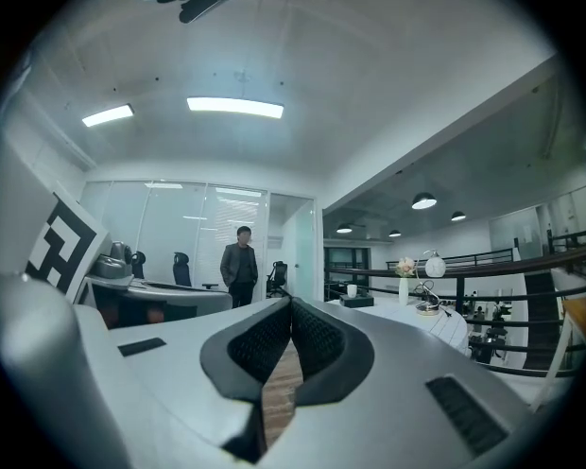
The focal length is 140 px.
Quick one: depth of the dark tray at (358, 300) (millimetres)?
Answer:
It's about 959 mm away.
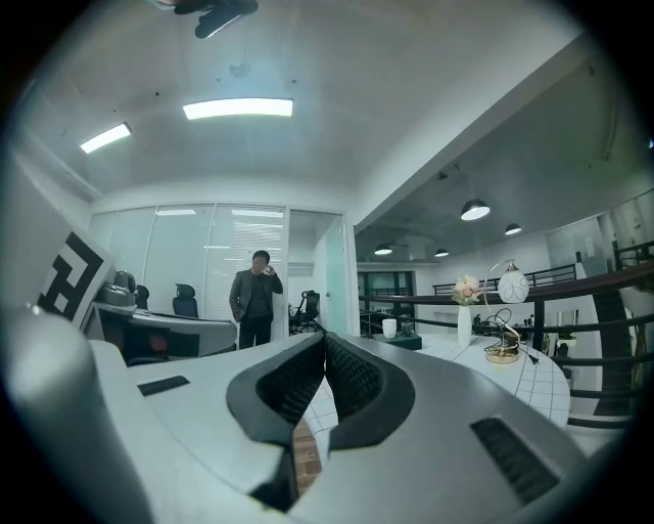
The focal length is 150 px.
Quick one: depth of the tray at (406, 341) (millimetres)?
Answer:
It's about 682 mm away.
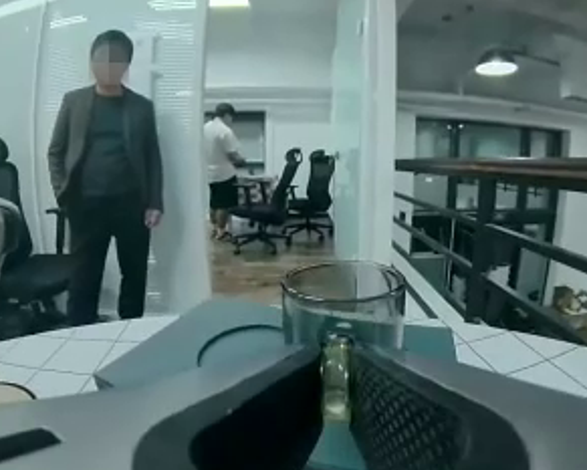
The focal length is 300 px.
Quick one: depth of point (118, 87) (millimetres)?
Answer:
It's about 1232 mm away.
